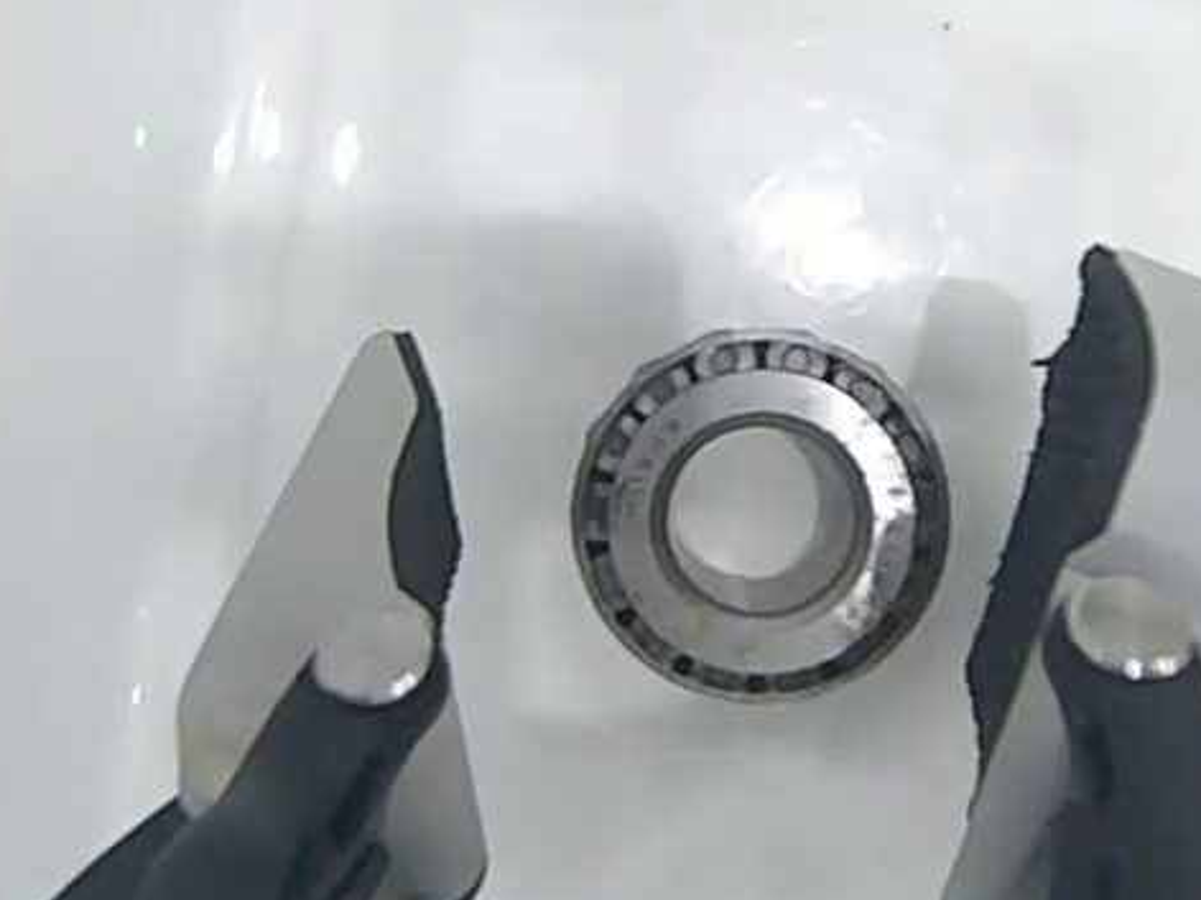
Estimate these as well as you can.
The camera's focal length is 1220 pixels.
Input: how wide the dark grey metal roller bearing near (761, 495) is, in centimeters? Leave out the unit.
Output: 3.9
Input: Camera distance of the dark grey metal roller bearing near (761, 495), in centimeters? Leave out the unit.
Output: 13.3
